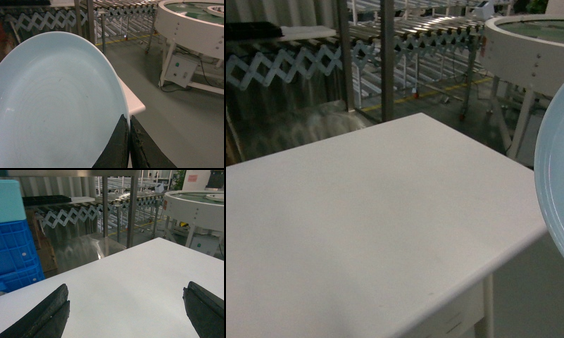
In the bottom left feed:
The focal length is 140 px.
Prompt: How far must the end effector travel sideways and vertically to aim directly at the teal box located at <10, 200> (centimetres)? Tell me briefly.
Response: The move is 29.2 centimetres left and 0.7 centimetres up.

Prompt: Would moving the gripper 60 centimetres in its pointing direction leave it still before the teal box located at <10, 200>?
Response: Nope.

